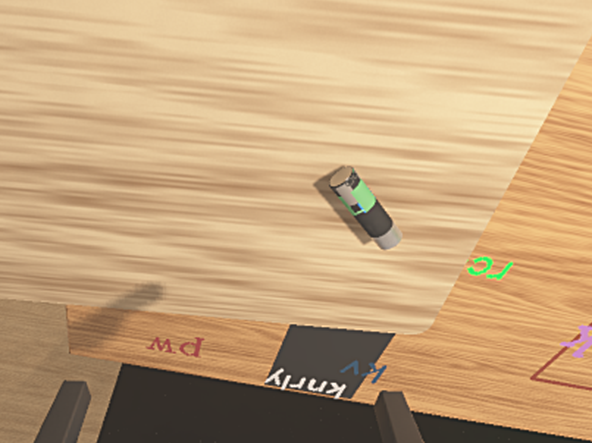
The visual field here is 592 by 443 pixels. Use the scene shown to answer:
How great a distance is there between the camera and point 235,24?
0.592 ft

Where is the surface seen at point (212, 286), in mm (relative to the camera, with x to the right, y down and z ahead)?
(-54, 42, 259)

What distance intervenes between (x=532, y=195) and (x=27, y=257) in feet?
0.950

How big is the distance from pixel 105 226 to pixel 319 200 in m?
0.123

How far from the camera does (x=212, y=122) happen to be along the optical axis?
0.201 m

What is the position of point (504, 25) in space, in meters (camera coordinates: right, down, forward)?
(0.082, -0.078, 0.191)

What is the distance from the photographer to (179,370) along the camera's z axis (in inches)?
12.11

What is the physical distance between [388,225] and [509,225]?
0.238 ft

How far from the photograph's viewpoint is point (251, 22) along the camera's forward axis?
0.181 meters

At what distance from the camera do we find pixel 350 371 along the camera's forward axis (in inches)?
12.50

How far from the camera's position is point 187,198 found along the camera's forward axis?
22.3 cm

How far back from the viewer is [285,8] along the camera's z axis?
0.179m

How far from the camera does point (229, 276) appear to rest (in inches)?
10.03
